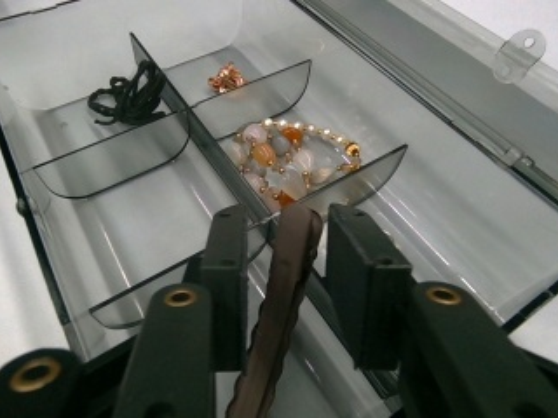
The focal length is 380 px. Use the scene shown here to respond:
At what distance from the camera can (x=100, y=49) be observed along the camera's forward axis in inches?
6.51

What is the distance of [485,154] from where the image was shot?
0.118 metres

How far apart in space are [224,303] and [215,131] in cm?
10.6

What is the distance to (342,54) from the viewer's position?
15.5cm

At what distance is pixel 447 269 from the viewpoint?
141mm

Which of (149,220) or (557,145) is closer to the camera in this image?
(149,220)

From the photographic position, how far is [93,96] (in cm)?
17.4

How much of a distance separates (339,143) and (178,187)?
0.226 ft

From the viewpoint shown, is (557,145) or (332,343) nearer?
(332,343)

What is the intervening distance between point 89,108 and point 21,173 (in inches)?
3.16

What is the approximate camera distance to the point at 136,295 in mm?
103

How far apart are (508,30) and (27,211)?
0.271 meters

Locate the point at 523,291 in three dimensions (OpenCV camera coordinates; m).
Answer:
(0.087, 0.029, 0.140)

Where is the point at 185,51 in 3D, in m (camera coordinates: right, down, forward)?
(-0.048, -0.081, 0.193)

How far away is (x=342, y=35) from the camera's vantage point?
0.146 m

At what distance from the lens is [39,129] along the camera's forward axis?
165 mm

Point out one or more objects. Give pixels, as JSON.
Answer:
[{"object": "brown translucent strip", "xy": [288, 288]}, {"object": "bead bracelet", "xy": [292, 157]}, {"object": "black cord", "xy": [129, 96]}]

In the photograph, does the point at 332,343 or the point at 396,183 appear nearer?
the point at 332,343
